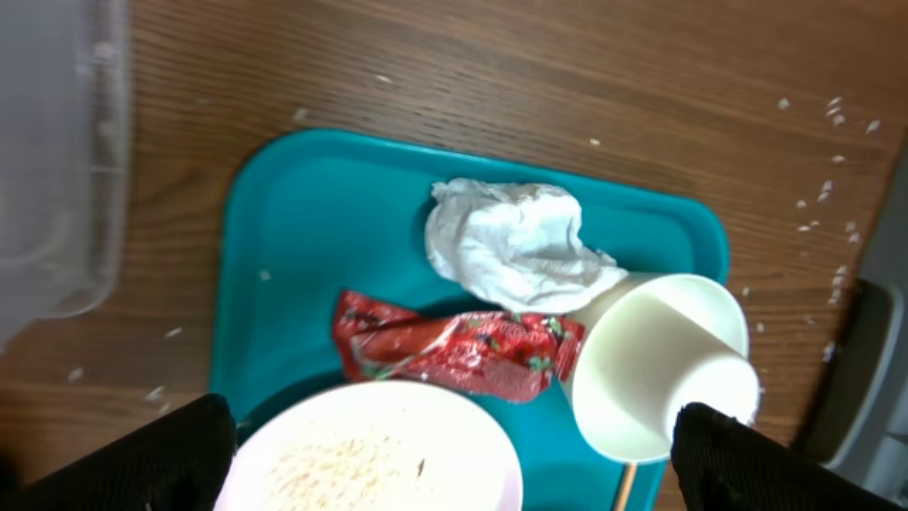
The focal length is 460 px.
[request] I'd like the distance from the camera to the red wrapper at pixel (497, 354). Report lengths in inches. Roughly is fine. Format: JSON
[reply] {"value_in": 10}
[request] What is the depth value of the small white cup (inches)? Roughly is fine. Format: JSON
[reply] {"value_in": 9}
[request] Gripper needs to go left or right to reach the red wrapper? Format: JSON
[reply] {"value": "right"}
